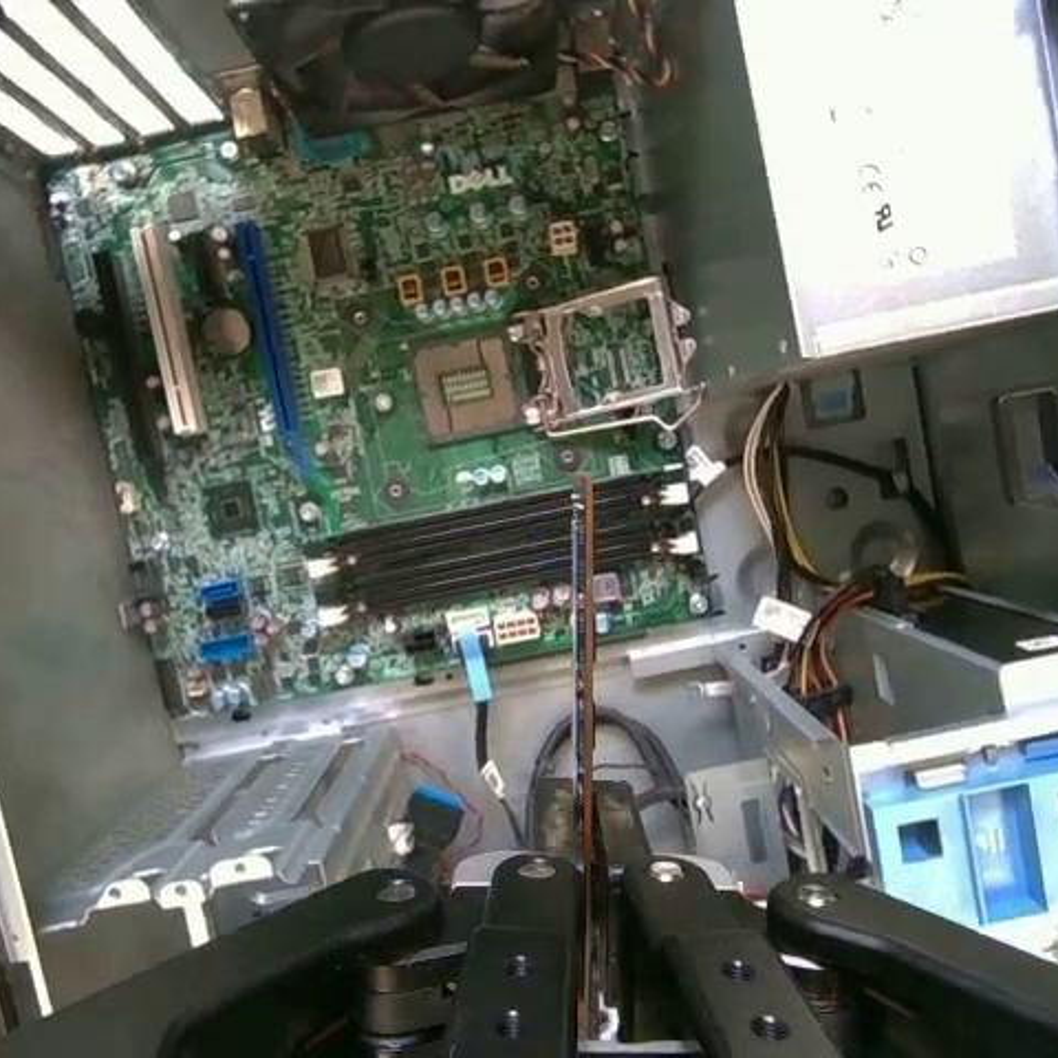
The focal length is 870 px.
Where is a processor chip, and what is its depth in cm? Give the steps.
Location: (463, 375)
Opposite edges: (458, 342), (476, 435)
Apparent size = sqrt((476 - 458)^2 + (435 - 342)^2) = 95 px
Actual size: about 4.0 cm
Distance = focal length * actual size / apparent size = 870 * 4.0 / 95 = 36.6 cm
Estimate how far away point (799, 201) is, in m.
0.227
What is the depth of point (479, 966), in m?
0.087
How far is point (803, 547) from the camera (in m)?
0.383
